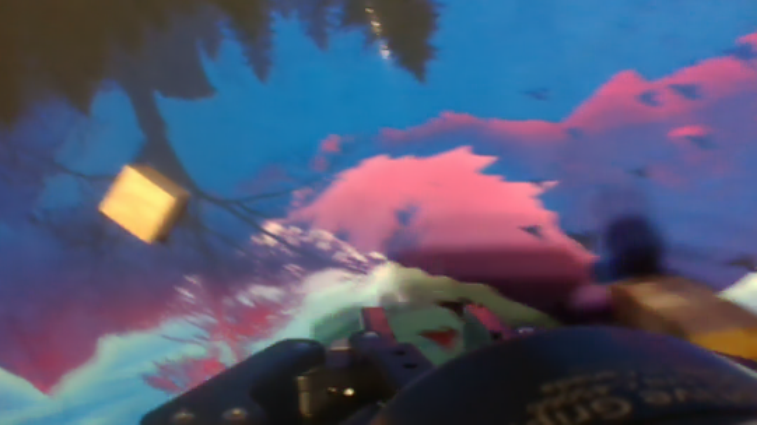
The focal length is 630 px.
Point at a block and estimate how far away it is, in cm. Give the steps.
Pixel: (146, 200)
Opposite edges: (126, 230), (163, 175)
Span in the image = sqrt((163 - 126)**2 + (230 - 175)**2) = 66 px
True span ~ 3.6 cm
Depth = focal length * true span / span in the image = 630 * 3.6 / 66 = 34.4 cm
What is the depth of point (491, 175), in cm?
34.9
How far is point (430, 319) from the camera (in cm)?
35.7
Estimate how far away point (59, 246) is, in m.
0.380
